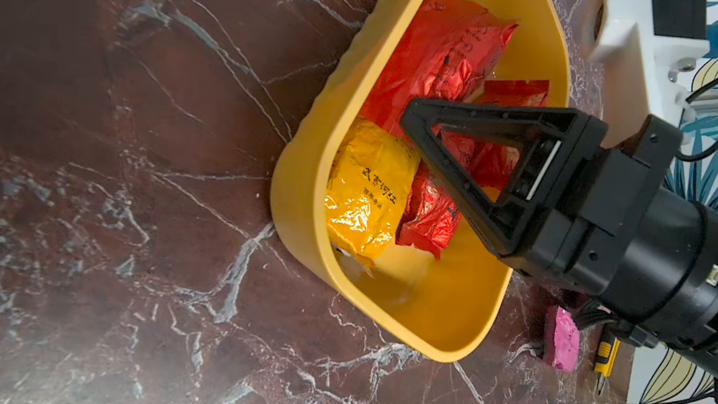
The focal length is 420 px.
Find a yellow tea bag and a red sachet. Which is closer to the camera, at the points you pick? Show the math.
Yellow tea bag: at (374, 168), depth ~ 21.8 cm
Red sachet: at (452, 44), depth ~ 24.5 cm
Compare the depths: 21.8 < 24.5
Closer: yellow tea bag
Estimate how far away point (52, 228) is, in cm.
16.2
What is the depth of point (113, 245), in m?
0.176
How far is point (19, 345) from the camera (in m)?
0.156
